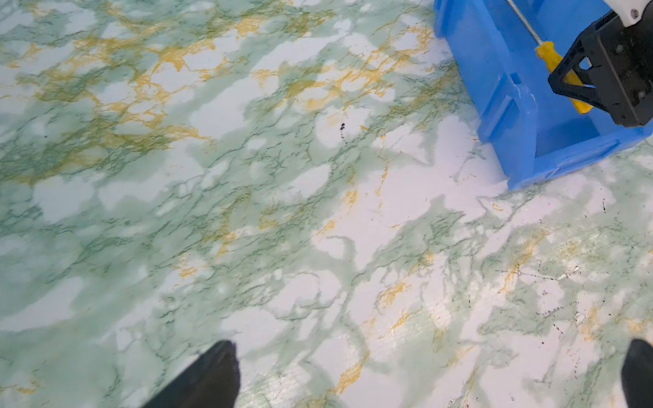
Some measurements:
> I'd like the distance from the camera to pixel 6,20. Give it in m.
0.472 meters
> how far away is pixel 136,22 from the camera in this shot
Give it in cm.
46.3 centimeters
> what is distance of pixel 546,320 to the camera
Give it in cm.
34.8 centimeters
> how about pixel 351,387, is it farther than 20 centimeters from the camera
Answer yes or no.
Yes
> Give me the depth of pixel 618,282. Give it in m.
0.349 meters
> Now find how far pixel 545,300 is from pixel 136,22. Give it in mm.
503 millimeters
